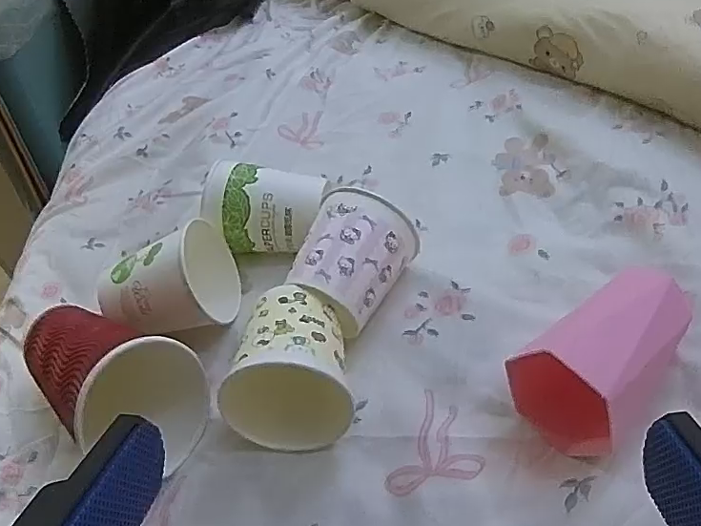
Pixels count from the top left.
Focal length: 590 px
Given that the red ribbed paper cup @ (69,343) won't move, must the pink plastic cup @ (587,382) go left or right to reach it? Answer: left
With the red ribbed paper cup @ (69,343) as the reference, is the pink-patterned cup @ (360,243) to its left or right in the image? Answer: right
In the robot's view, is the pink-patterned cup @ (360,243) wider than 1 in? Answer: yes
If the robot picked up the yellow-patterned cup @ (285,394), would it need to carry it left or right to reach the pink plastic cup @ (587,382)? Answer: right
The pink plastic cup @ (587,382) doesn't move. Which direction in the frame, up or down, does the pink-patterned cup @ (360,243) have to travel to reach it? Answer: down
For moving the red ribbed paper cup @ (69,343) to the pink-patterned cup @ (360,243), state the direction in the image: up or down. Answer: up
